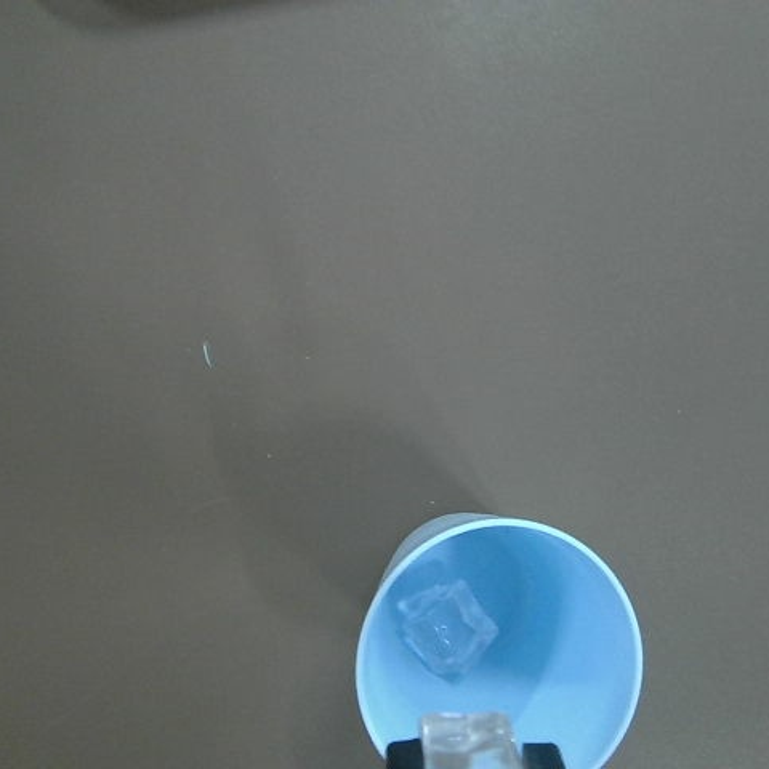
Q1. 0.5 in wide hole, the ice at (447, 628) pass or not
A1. Nope

